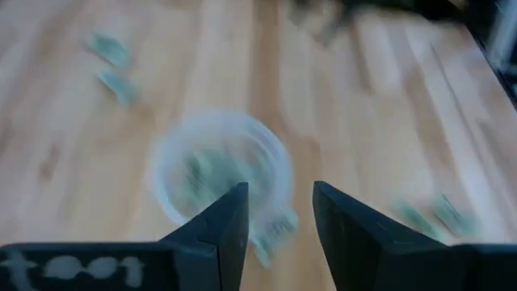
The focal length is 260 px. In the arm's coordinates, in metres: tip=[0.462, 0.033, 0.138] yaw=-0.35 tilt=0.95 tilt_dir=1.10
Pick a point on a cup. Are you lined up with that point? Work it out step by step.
Cup: pixel (220, 174)
Where the gripper would land if lowered straight down: (245, 260)
Error right in the image: about -0.028 m
Error up in the image: about 0.067 m
Image right, in the arm's axes = (cos(yaw), sin(yaw)) = (cos(-0.35), sin(-0.35)) = (0.939, -0.343)
Image up, in the arm's axes = (-sin(yaw), cos(yaw)) = (0.343, 0.939)
Move = error right * image right + error up * image up = -0.028 * (0.939, -0.343) + 0.067 * (0.343, 0.939) = (-0.003, 0.073) m
Target = tip + move = (0.462, 0.033) + (-0.003, 0.073) = (0.459, 0.106) m
Length of the move = sqrt((-0.003)^2 + 0.073^2) = 0.073 m
Lined up (within 0.02 m)? 0.073 >= 0.02, so no
